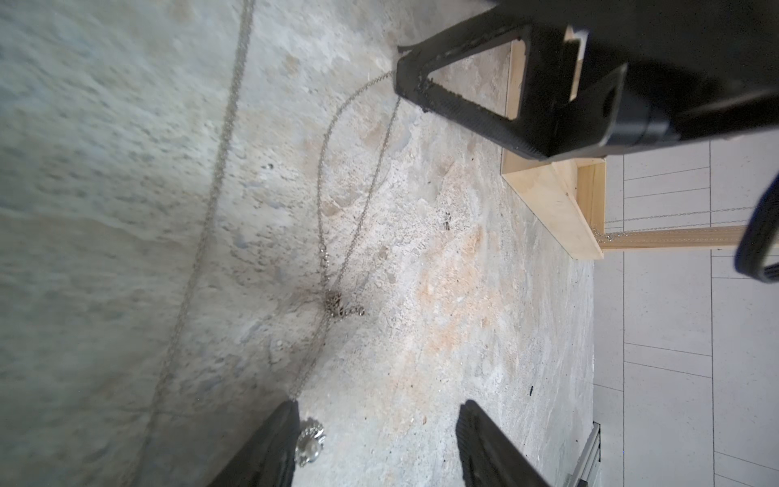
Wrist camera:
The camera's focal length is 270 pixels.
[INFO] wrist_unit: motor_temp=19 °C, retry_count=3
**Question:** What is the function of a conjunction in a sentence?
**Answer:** A conjunction joins words, phrases or clauses together.

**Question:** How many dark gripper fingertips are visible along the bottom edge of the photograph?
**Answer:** Two dark gripper fingertips are visible along the bottom edge.

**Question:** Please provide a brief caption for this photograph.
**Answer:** Fine chain necklace on a mottled grey surface

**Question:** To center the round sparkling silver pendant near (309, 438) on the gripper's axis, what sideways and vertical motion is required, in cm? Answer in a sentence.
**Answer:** Move 2.6 cm left and 1.6 cm down to align with the round sparkling silver pendant near (309, 438).

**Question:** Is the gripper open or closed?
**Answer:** Open

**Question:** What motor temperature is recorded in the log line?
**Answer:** 19 °C

